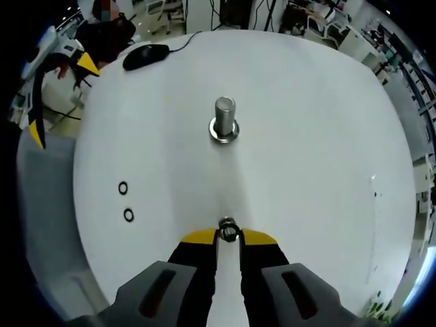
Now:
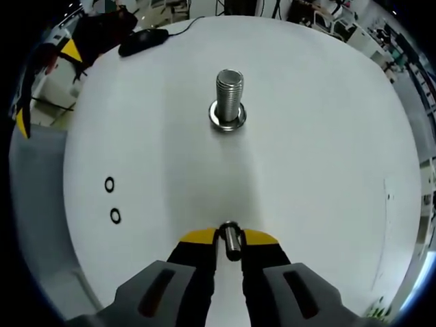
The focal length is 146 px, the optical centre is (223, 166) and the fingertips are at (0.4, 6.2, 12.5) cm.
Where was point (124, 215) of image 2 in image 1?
[136, 214]
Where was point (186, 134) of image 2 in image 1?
[189, 146]
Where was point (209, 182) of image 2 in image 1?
[210, 186]
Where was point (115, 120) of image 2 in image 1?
[124, 131]
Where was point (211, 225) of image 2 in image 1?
[211, 226]
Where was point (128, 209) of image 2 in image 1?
[141, 209]
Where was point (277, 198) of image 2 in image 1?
[268, 200]
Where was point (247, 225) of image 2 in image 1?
[245, 225]
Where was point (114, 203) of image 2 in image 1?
[128, 204]
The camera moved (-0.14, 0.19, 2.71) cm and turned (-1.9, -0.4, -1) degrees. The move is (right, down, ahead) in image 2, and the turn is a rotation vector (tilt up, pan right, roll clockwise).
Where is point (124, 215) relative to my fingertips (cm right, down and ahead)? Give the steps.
Same point in image 1: (136, 214)
Lens distortion: too large to triangulate
Depth by eye ~ 13.0 cm
Right of the camera ~ -11.2 cm
Down from the camera ~ 5.5 cm
Offset = (right, down, depth) - fingertips = (-11.2, 5.5, 13.0) - (0.4, 6.2, 12.5) = (-11.6, -0.7, 0.5) cm
Is that point where the fingertips would close? no
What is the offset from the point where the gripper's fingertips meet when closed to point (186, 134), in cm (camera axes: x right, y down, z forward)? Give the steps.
Same point in image 1: (189, 146)
Lens distortion: small
Without the rotation = (189, 146) rotated by (1.9, 0.4, 1) degrees = (190, 140)
Disparity in y = 140 - 134 = 6 px, too small to triangulate
Depth by eye ~ 14.6 cm
Right of the camera ~ -3.9 cm
Down from the camera ~ -3.3 cm
Offset = (right, down, depth) - fingertips = (-3.9, -3.3, 14.6) - (0.4, 6.2, 12.5) = (-4.3, -9.5, 2.1) cm
Is that point where the fingertips would close? no
